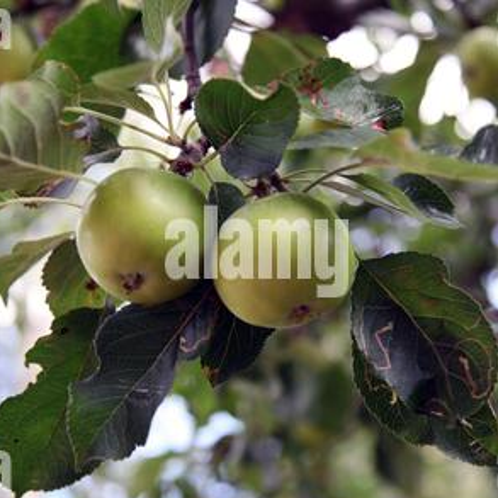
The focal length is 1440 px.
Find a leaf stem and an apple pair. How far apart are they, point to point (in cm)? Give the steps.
Leaf stem: at (119, 123), depth ≈ 55.5 cm
Apple pair: at (145, 247), depth ≈ 51.7 cm
Offset in the image plane ≈ 5.0 cm
Depth offset = 55.5 − 51.7 = 3.8 cm
Distance = √(offset in the image plane² + depth offset²) = √(5.0² + 3.8²) = 6.3 cm
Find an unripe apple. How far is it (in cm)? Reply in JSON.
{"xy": [293, 288], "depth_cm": 52.0}
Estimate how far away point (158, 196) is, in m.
0.518
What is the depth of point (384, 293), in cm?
56.5
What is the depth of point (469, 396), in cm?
55.6
